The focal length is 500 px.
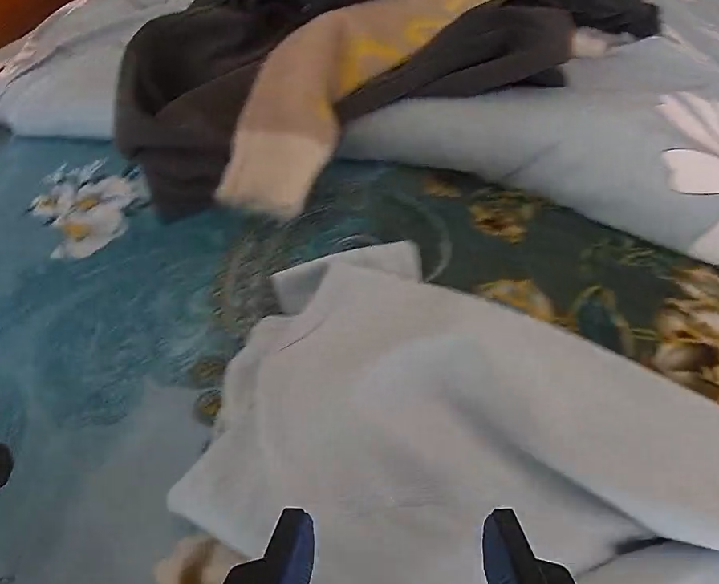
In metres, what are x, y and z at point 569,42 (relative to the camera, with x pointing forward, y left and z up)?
(0.314, -0.149, 0.197)

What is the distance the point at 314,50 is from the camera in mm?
330

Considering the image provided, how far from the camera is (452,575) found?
0.170 m

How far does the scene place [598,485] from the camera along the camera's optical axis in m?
0.173

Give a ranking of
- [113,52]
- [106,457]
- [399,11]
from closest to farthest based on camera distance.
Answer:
[106,457], [399,11], [113,52]

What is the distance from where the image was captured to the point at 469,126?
33.9 centimetres

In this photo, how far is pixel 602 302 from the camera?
0.978ft

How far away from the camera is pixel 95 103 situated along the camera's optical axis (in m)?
0.445

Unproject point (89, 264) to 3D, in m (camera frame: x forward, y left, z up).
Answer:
(0.358, 0.218, 0.032)

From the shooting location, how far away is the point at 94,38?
0.531m

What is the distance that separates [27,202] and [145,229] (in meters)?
0.198

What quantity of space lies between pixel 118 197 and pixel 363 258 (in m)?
0.257

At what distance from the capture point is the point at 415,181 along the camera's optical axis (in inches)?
14.92

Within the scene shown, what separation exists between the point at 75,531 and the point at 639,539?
0.296 metres

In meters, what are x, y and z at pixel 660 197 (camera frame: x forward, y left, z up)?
(0.304, -0.212, 0.079)

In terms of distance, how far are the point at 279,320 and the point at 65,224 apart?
27.9 centimetres

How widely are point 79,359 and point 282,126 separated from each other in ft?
0.677

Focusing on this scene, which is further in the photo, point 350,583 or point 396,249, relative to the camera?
point 396,249

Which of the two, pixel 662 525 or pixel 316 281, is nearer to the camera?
pixel 662 525

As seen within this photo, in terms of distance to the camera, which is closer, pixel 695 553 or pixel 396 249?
pixel 695 553

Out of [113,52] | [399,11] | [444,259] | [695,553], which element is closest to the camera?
[695,553]

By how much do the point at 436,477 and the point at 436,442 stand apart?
0.015 meters

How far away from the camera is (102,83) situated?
1.492ft
